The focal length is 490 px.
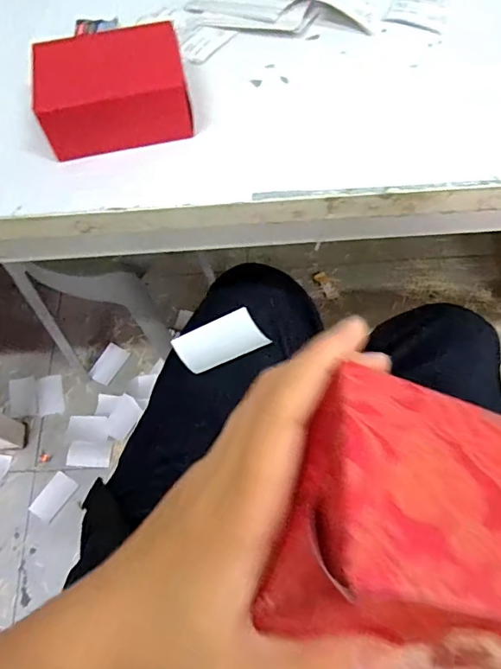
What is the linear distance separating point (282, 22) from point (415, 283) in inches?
32.08

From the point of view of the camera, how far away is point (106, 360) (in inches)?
42.58

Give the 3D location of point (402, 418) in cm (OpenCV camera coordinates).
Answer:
(4.7, 2.6, 15.3)

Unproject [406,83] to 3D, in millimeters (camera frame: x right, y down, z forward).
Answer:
(128, -205, 404)

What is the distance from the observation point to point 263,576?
152mm

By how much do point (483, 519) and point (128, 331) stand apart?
1047mm

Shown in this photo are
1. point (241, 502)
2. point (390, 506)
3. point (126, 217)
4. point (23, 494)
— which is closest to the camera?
point (390, 506)

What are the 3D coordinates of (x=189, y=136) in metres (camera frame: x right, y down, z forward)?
(-0.047, -0.152, 0.378)

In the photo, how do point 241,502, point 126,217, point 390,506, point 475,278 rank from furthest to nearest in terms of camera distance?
point 475,278 > point 126,217 > point 241,502 > point 390,506

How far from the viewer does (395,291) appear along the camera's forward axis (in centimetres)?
112.2

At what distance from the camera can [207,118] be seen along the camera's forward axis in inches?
15.24

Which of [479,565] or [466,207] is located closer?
[479,565]

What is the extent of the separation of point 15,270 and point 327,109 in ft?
1.872

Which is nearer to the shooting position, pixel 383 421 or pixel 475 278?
pixel 383 421

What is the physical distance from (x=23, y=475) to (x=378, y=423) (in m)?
1.016

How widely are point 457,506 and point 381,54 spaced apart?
1.310 ft

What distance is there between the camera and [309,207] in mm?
361

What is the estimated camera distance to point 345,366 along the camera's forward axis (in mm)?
157

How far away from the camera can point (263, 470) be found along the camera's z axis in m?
0.157

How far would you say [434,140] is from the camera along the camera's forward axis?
379 mm

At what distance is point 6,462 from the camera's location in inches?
39.57

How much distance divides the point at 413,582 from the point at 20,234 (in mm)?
361
